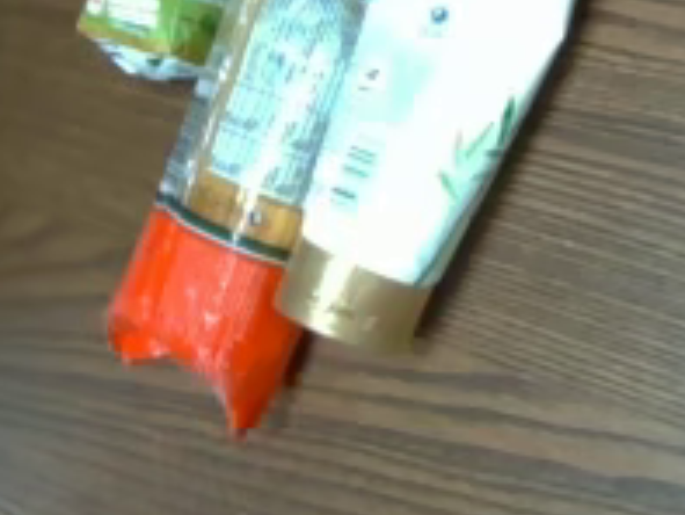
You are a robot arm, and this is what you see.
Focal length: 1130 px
Camera-to-spot at (x=99, y=269) range? Answer: Approximately 48.9 cm.
Camera-to-spot at (x=39, y=71) range? Answer: Approximately 52.5 cm.
What's the camera's distance to the spot at (x=345, y=408)? Answer: Approximately 41.2 cm.
